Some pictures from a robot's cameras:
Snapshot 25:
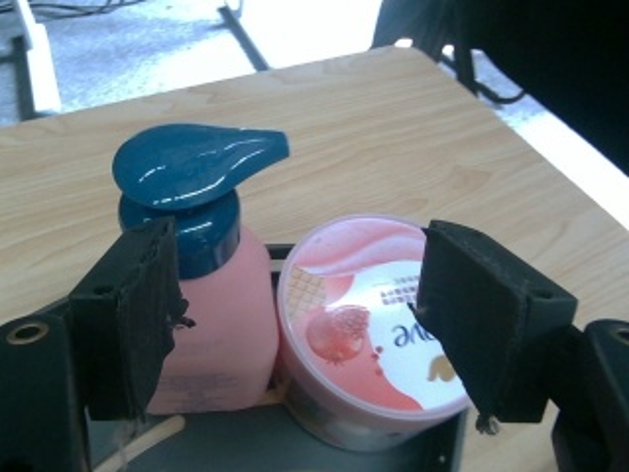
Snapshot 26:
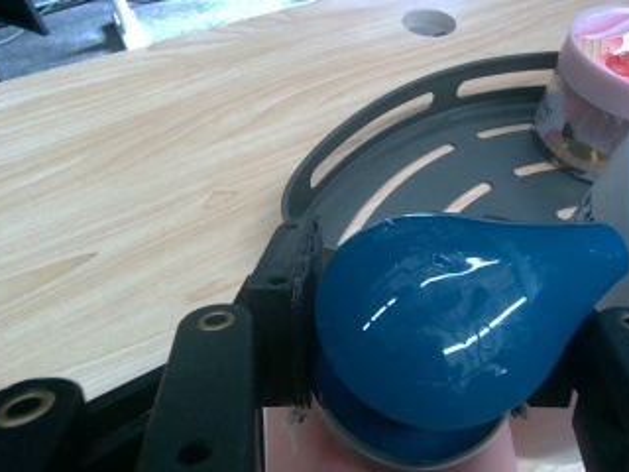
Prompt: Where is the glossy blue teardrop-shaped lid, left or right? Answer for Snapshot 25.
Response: left

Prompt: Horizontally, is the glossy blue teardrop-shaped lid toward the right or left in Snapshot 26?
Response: right

